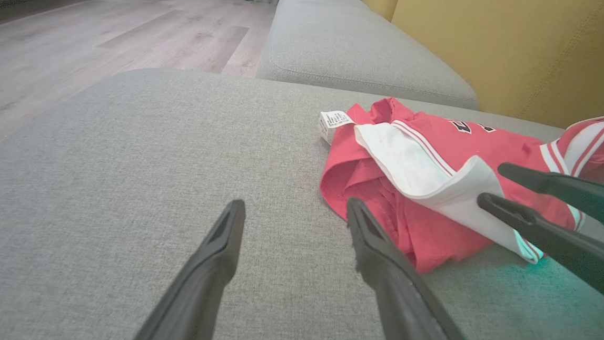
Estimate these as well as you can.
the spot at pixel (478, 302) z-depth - 170 millimetres
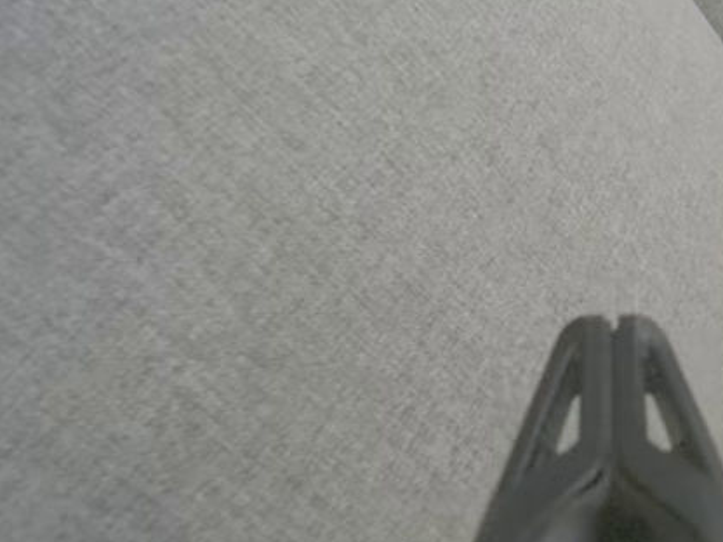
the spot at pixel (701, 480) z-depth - 72 millimetres
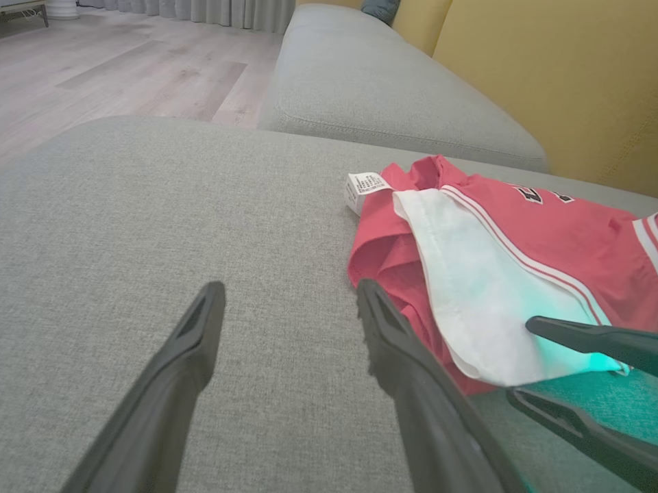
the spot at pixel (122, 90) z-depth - 1438 millimetres
